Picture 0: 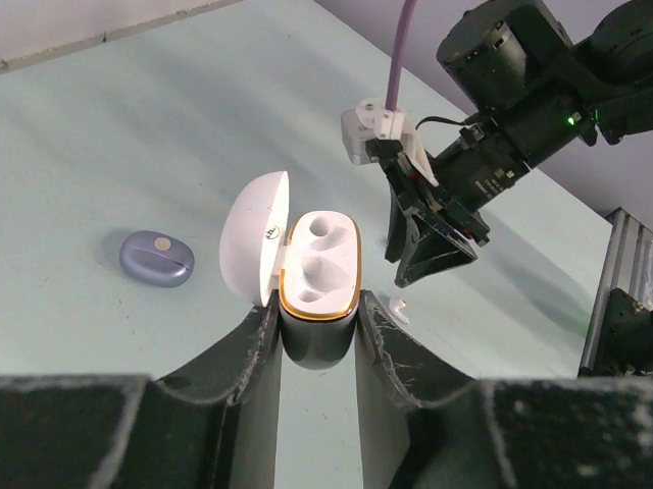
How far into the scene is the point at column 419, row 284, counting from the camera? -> Looks like 20.0 inches.
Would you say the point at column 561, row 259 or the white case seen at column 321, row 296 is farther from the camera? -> That would be the point at column 561, row 259.
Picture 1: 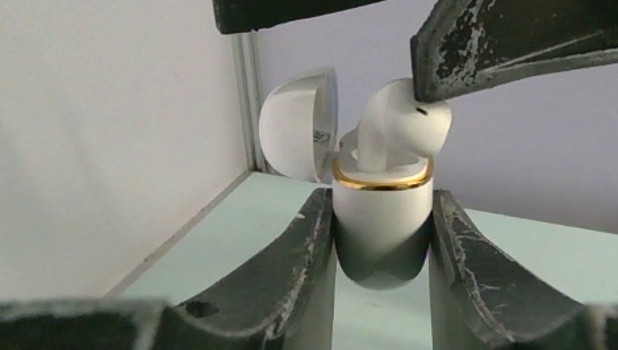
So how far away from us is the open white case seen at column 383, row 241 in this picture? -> Estimated at 4.7 inches.
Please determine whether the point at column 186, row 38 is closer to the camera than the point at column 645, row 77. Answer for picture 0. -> No.
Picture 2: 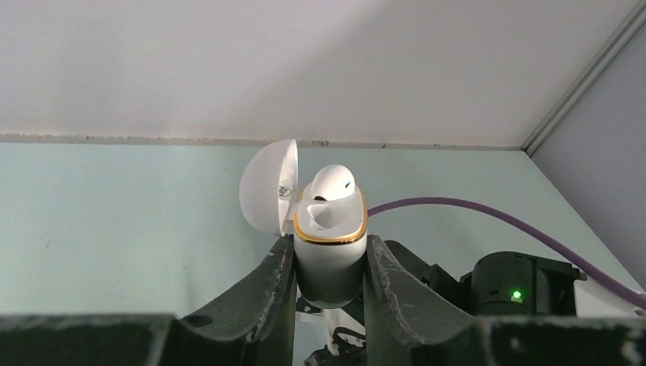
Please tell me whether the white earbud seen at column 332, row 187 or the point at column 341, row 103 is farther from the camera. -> The point at column 341, row 103 is further.
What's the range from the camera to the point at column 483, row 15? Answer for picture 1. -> I'd say 4.1 inches.
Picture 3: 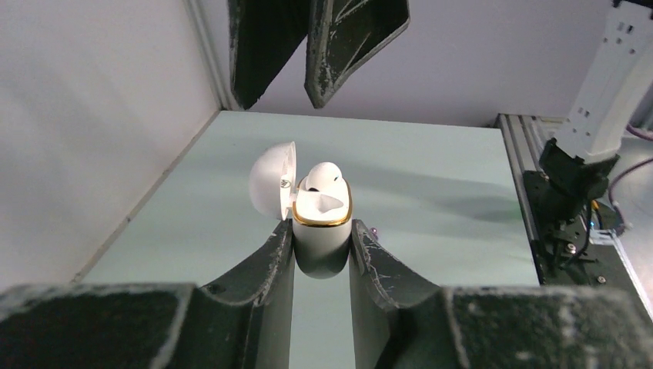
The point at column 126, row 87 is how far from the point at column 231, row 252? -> It's about 14.6 inches.
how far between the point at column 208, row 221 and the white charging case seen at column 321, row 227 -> 21.5 inches
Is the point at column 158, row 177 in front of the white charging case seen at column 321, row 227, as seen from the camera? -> No.
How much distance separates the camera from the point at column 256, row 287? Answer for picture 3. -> It's 3.0 inches away.
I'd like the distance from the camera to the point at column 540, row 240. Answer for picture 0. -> Close to 25.1 inches.
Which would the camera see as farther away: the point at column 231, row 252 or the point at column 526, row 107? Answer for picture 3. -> It's the point at column 526, row 107.
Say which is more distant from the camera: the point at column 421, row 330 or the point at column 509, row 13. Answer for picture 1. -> Looks like the point at column 421, row 330.
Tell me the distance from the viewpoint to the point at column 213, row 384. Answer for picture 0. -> Looks like 2.9 inches.
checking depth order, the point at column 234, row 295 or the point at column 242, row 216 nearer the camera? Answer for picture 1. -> The nearer one is the point at column 234, row 295.
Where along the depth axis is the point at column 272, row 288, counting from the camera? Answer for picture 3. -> 3.0 inches.
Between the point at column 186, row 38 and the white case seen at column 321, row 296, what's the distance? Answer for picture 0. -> Close to 23.7 inches.
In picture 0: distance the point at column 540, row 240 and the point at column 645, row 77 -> About 15.0 inches, straight-line.
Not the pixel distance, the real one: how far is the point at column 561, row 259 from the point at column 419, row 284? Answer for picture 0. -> approx 10.3 inches
